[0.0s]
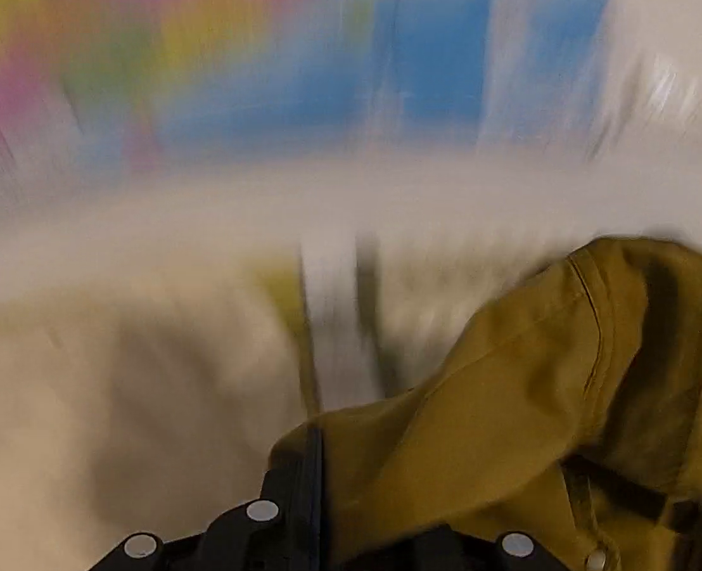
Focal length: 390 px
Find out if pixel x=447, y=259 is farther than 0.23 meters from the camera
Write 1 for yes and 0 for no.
1
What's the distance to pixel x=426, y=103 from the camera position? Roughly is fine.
0.25 meters
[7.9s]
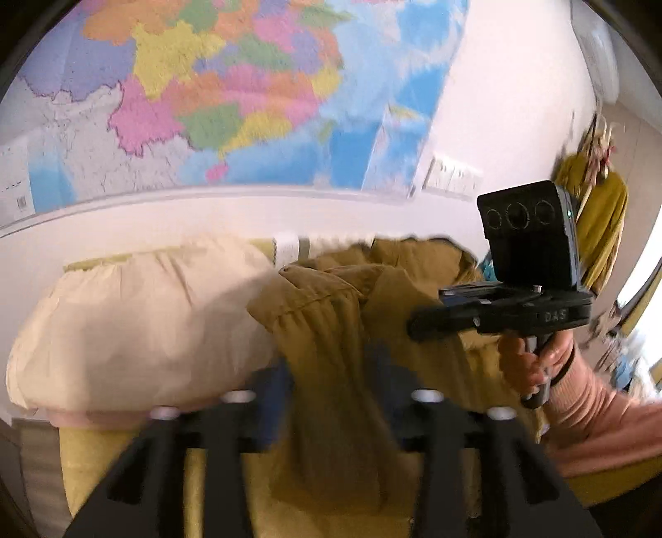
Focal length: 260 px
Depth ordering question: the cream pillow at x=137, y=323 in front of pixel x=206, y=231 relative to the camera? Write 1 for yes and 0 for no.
1
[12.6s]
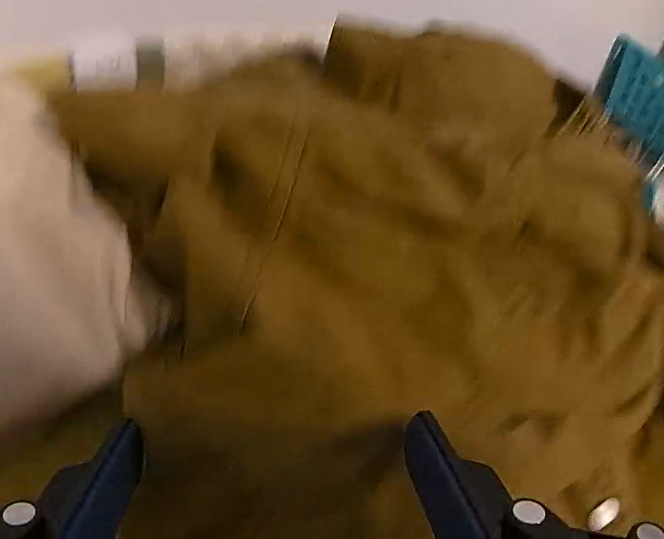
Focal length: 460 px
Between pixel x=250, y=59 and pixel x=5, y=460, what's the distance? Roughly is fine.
0.35 meters
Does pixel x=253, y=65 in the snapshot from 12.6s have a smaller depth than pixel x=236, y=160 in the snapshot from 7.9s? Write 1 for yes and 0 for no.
1
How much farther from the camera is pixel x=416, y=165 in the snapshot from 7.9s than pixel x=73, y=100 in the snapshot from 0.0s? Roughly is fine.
0.31 meters
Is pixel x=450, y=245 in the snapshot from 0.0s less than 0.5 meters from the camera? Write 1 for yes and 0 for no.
1
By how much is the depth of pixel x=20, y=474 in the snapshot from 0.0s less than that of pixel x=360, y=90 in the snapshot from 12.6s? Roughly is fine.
0.19 meters
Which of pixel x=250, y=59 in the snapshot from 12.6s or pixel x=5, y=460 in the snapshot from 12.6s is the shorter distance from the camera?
Pixel x=5, y=460 in the snapshot from 12.6s
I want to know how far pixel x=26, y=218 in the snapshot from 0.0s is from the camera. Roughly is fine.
0.24 meters
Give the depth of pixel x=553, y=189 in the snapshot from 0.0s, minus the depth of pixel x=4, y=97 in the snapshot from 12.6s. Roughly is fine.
0.12 meters
